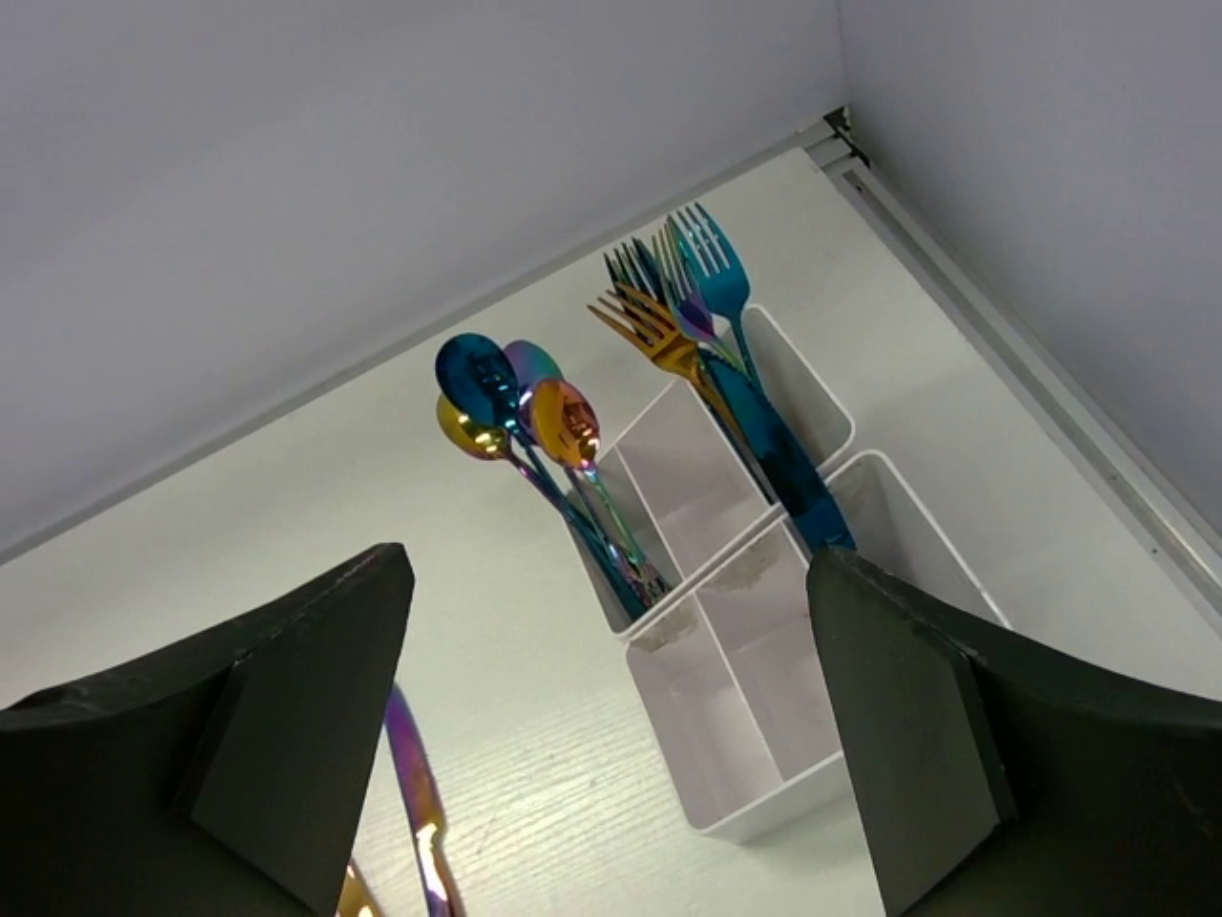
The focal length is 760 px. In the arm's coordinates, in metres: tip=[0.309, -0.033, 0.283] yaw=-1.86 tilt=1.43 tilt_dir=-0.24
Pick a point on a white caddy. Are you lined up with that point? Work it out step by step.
White caddy: at (764, 810)
Spot straight below the gripper: (797, 772)
Offset right in the picture ≈ -0.013 m
Offset up in the picture ≈ -0.020 m
Picture right, in the arm's axes = (cos(yaw), sin(yaw)) = (cos(-1.86), sin(-1.86)) = (-0.285, -0.958)
Picture up, in the arm's axes = (-sin(yaw), cos(yaw)) = (0.958, -0.285)
Move = offset right · picture right + offset up · picture up = -0.013 · (-0.285, -0.958) + (-0.020) · (0.958, -0.285) = (-0.015, 0.018) m
Goal = tip + move = (0.309, -0.033) + (-0.015, 0.018) = (0.294, -0.015) m
Distance to move = √((-0.015)² + 0.018²) = 0.023 m
Lined up (within 0.02 m)? 0.023 ≥ 0.02, so no
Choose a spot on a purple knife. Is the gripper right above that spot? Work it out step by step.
Purple knife: at (411, 803)
Spot straight below the gripper: (797, 772)
Offset right in the picture ≈ -0.230 m
Offset up in the picture ≈ 0.001 m
Picture right, in the arm's axes = (cos(yaw), sin(yaw)) = (cos(-1.86), sin(-1.86)) = (-0.285, -0.958)
Picture up, in the arm's axes = (-sin(yaw), cos(yaw)) = (0.958, -0.285)
Move = offset right · picture right + offset up · picture up = -0.230 · (-0.285, -0.958) + 0.001 · (0.958, -0.285) = (0.067, 0.220) m
Goal = tip + move = (0.309, -0.033) + (0.067, 0.220) = (0.376, 0.187) m
Distance to move = √(0.067² + 0.220²) = 0.230 m
Lined up (within 0.02 m)? 0.230 ≥ 0.02, so no
